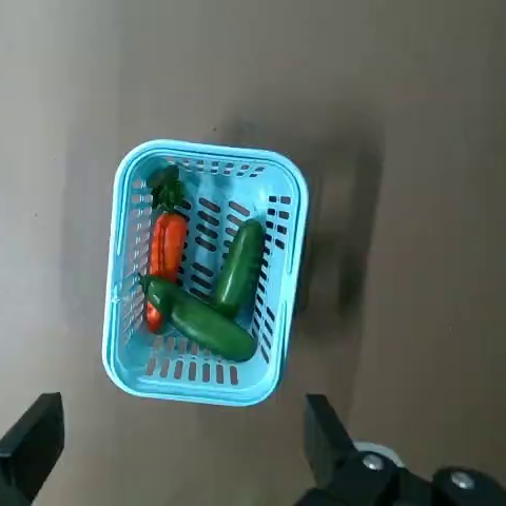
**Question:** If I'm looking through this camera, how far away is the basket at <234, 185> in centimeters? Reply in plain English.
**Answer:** Roughly 56.2 centimeters.

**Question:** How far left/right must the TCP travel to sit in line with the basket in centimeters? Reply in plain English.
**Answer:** 4.2 centimeters right or so.

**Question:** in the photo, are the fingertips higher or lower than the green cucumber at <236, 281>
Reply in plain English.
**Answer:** In the photo, the fingertips appear lower than the green cucumber at <236, 281>.

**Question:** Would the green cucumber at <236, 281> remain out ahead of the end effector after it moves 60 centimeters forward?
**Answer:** Nope.

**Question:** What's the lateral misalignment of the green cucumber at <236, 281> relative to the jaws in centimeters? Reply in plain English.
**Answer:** Maybe 4.3 centimeters right.

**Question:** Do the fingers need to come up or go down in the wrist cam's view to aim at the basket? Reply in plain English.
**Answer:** Up.

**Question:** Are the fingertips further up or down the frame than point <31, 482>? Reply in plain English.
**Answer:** In the frame, the fingertips appear further up.

